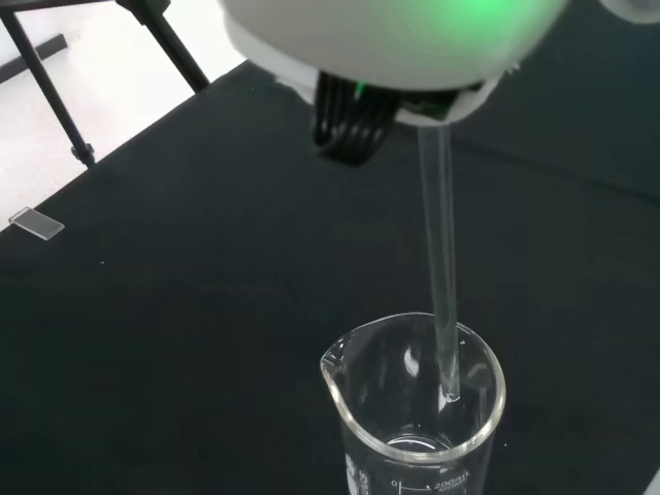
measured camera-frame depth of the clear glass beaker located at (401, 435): 30 centimeters
